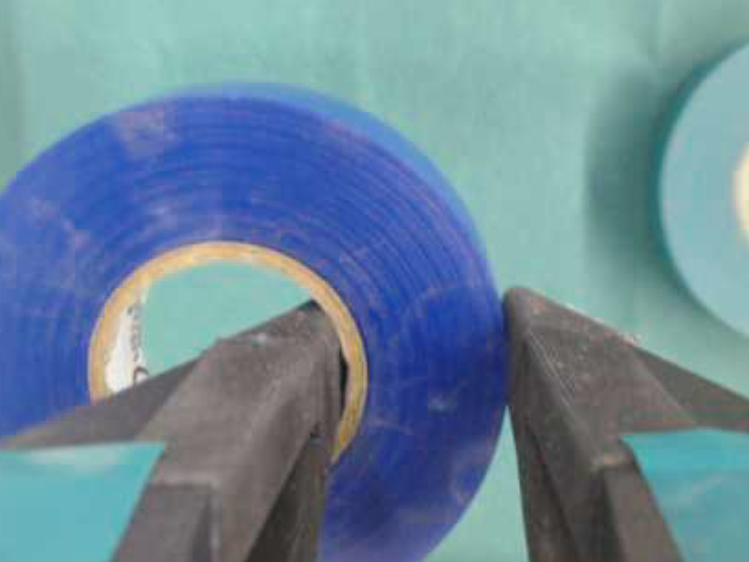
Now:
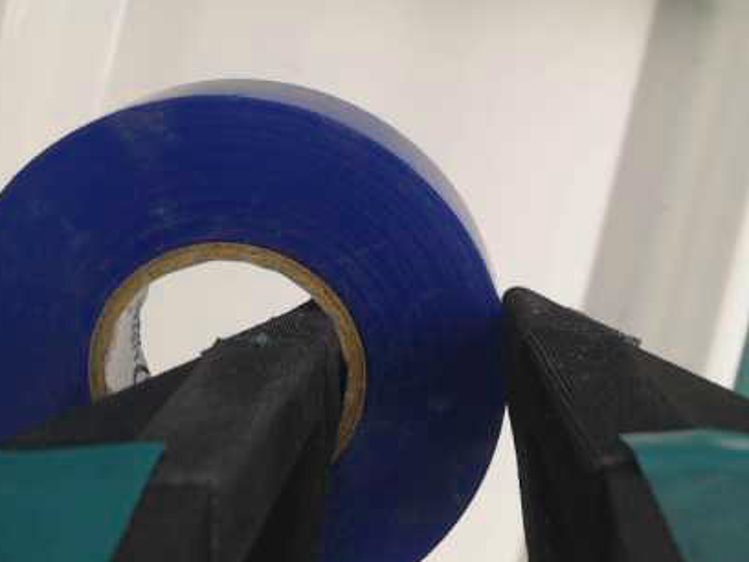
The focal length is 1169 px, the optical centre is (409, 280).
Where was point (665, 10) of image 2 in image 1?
out of view
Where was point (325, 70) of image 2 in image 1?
out of view
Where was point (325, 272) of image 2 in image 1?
moved
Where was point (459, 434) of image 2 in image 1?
moved
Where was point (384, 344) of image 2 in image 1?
moved
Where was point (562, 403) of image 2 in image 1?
on the gripper
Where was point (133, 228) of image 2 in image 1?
moved
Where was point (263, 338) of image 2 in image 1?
on the gripper
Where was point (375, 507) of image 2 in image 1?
moved
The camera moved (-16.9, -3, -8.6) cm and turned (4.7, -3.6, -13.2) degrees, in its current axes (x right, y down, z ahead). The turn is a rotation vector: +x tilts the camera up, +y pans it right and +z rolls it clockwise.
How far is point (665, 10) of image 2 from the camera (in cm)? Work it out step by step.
Match in image 1: out of view, so can't triangulate
Depth ≈ 35.3 cm
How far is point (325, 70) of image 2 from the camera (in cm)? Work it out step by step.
Match in image 1: out of view, so can't triangulate
Depth ≈ 35.7 cm
